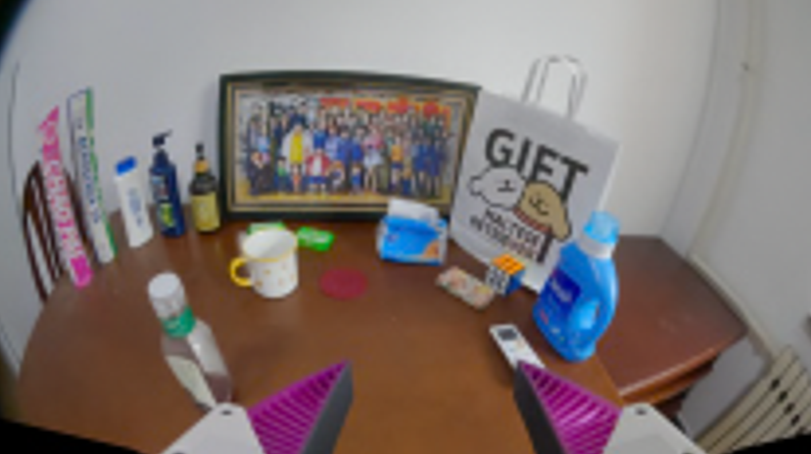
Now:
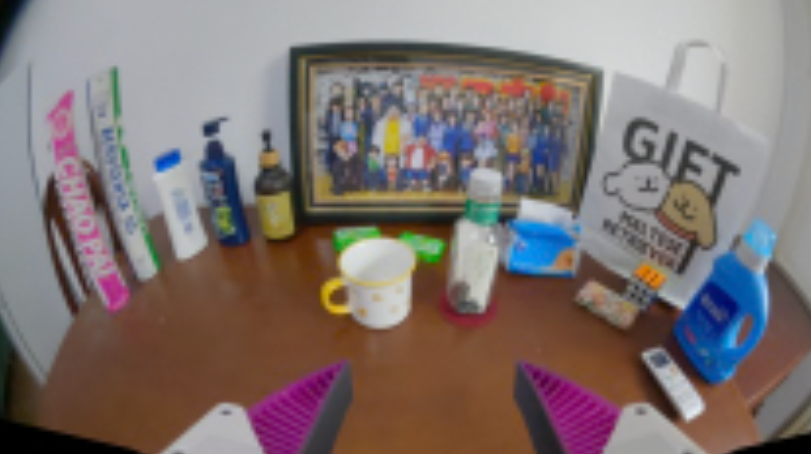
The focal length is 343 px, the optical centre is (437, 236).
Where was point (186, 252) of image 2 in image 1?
[136, 241]
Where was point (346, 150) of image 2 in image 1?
[261, 160]
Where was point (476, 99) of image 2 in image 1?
[365, 117]
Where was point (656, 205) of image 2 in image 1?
[513, 203]
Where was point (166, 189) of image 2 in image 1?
[123, 189]
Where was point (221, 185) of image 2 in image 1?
[165, 187]
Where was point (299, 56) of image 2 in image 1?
[227, 82]
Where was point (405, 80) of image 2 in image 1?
[308, 101]
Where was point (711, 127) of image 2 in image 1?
[561, 132]
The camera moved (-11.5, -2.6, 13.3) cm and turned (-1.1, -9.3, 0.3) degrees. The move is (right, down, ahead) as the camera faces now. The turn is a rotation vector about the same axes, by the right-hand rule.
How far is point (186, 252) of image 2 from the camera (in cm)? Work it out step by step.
Match in image 1: (136, 241)
Lens distortion: too large to triangulate
Estimated depth ≈ 51.2 cm
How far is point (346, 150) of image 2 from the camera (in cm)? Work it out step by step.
Match in image 1: (261, 160)
Lens distortion: too large to triangulate
Estimated depth ≈ 60.7 cm
